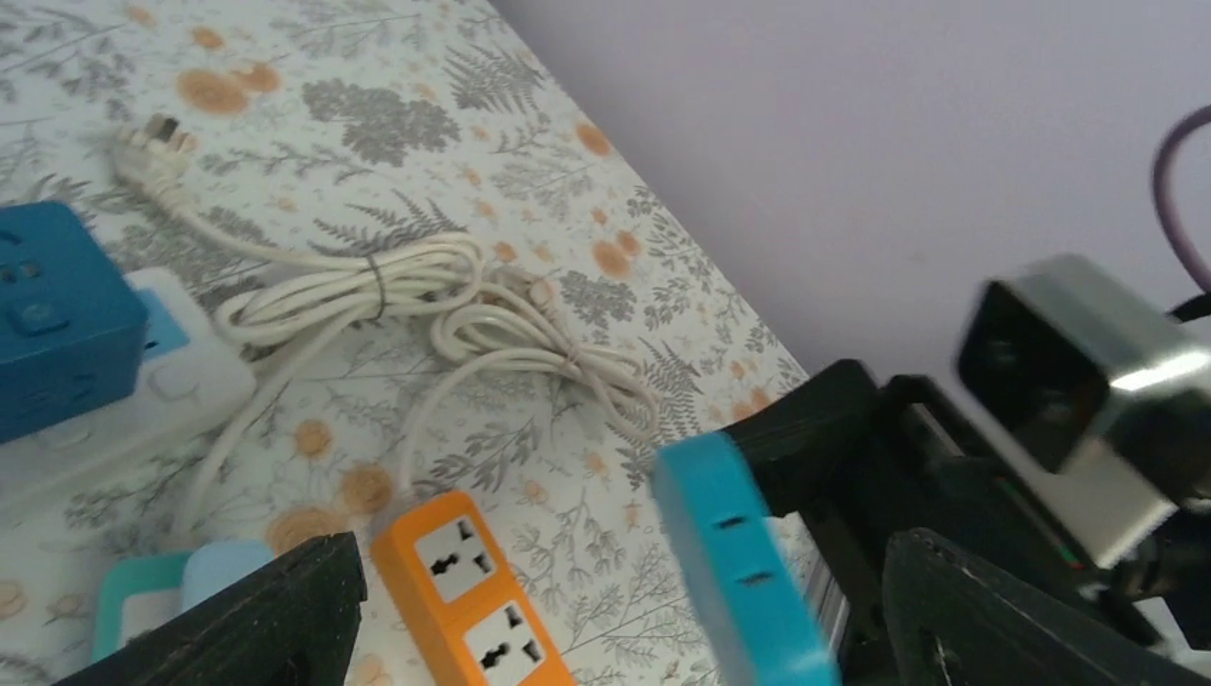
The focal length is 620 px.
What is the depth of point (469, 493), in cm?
36.6
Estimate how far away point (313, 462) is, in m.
0.32
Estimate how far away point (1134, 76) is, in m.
0.49
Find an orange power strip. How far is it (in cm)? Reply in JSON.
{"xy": [481, 636], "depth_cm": 29.7}
